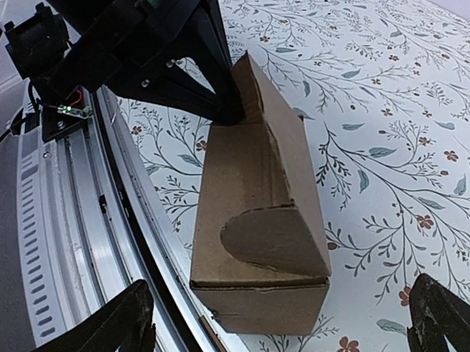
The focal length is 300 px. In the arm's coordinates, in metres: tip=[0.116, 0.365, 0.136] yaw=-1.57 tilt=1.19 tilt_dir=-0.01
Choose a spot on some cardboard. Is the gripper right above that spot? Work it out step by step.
Cardboard: pixel (261, 272)
Where the gripper would land: (277, 334)
Gap right in the image ≈ -0.008 m
Gap up in the image ≈ 0.018 m
Image right, in the arm's axes = (cos(yaw), sin(yaw)) = (cos(-1.57), sin(-1.57)) = (0.001, -1.000)
Image up, in the arm's axes = (-sin(yaw), cos(yaw)) = (1.000, 0.001)
Move = gap right × image right + gap up × image up = -0.008 × (0.001, -1.000) + 0.018 × (1.000, 0.001) = (0.018, 0.008) m
New position = tip + move = (0.116, 0.365) + (0.018, 0.008) = (0.134, 0.373) m
Length of the move = √(0.018² + 0.008²) = 0.01970 m
Lined up (within 0.02 m)? 0.01970 < 0.02, so yes
